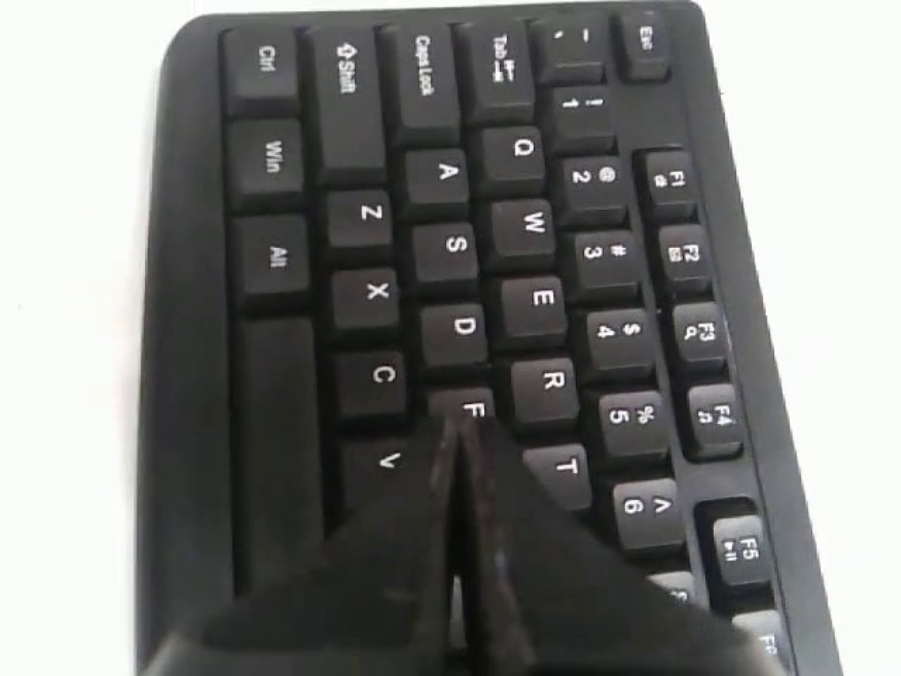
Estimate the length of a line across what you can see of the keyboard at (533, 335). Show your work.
Actual size ≈ 14.3 cm
Endpoints: (146, 329), (768, 339)
Size in pixels = √((768 - 146)² + (339 - 329)²) = 622 px
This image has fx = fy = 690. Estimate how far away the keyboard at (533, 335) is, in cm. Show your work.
Distance = focal length × actual size / size in pixels = 690 × 14.3 / 622 = 15.9 cm
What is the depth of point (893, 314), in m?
0.19
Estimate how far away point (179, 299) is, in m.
0.15
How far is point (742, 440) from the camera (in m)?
0.16
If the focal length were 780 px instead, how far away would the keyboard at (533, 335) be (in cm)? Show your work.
Distance = focal length × actual size / size in pixels = 780 × 14.3 / 622 = 17.9 cm
